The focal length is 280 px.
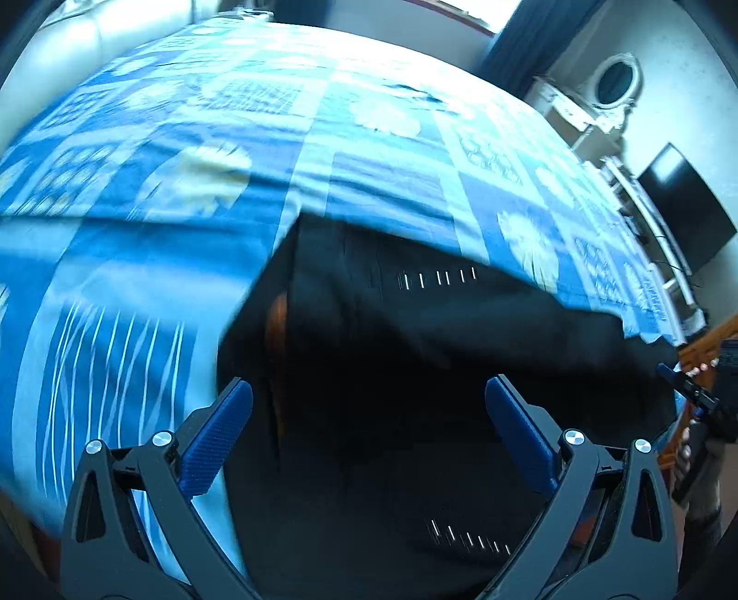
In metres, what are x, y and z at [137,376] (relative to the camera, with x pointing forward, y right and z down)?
(0.140, -0.157, 0.054)

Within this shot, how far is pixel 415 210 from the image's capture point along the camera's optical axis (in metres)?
0.301

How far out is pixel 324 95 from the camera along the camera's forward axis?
1.338ft

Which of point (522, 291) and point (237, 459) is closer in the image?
point (237, 459)

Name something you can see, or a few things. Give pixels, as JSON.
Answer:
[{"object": "dark television", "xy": [683, 203]}, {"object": "oval mirror", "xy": [614, 88]}]

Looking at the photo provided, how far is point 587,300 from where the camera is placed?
1.149 feet

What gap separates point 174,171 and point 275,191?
0.411 feet

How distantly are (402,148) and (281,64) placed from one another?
1.344 feet

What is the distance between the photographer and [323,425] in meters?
0.159

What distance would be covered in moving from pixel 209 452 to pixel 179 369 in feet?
0.369

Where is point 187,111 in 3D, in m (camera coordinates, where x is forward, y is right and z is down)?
(0.292, -0.273, -0.280)

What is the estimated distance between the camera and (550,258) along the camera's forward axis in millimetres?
359

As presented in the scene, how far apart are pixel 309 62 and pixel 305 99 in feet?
0.889

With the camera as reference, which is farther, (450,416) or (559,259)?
(559,259)

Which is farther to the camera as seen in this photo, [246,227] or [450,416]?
[246,227]

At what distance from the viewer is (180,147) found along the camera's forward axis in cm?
25.2

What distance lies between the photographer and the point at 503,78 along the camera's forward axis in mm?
2058

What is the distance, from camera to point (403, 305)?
211 mm
